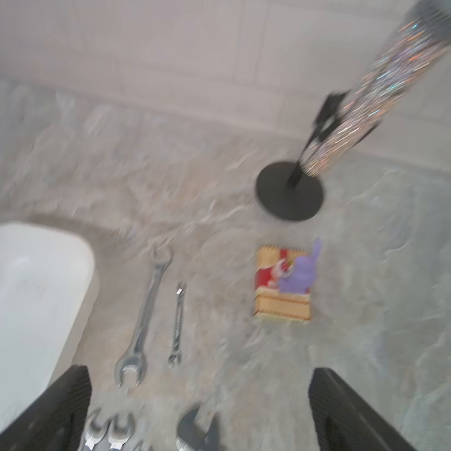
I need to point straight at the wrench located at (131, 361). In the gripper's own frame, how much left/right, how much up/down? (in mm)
85 mm to the left; 196 mm down
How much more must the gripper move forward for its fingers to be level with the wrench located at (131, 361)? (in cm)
Approx. 15.2 cm
